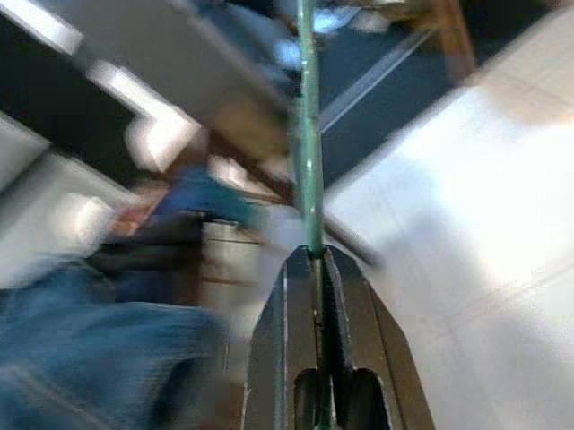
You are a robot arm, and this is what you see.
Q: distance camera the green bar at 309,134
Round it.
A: 12 cm
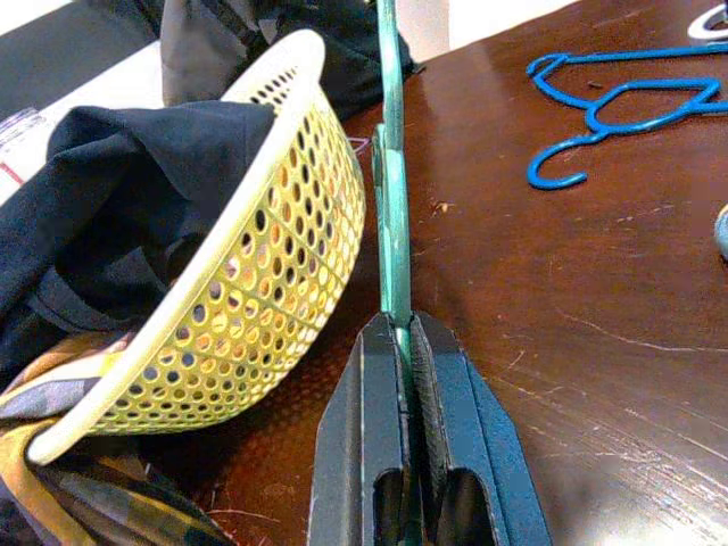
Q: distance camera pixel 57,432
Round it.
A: 18 cm
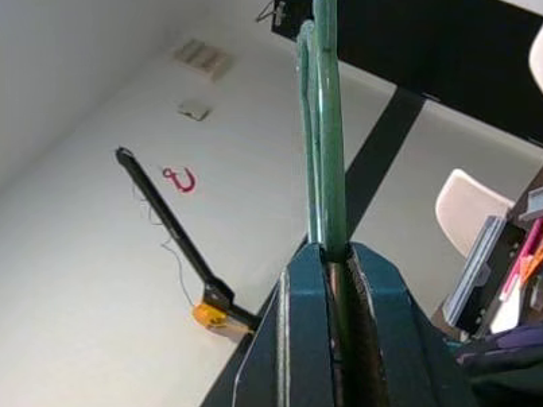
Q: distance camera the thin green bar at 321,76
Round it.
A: 11 cm
